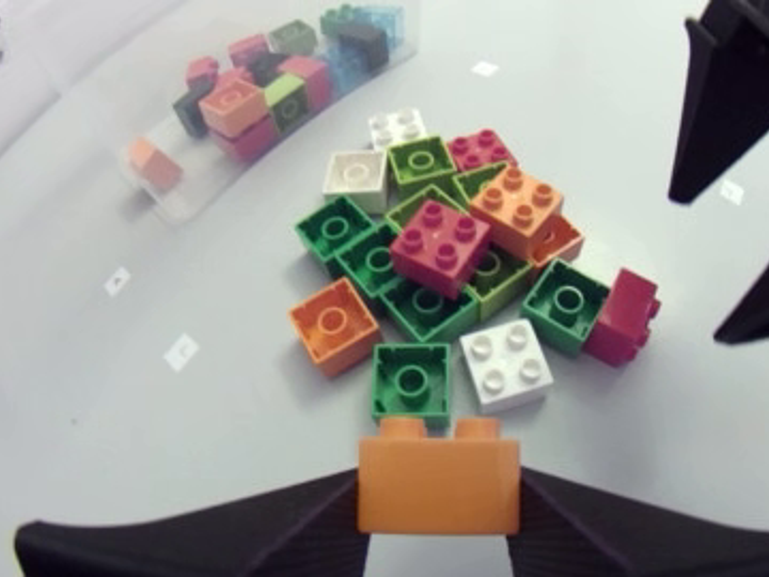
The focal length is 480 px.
**Give me a length estimate for the orange brick.**
0.03 meters.

**Does the width of the orange brick exceed 0.04 meters? Reply YES or NO.**
NO.

**For this image, determine the depth of the orange brick.**
0.09 meters.

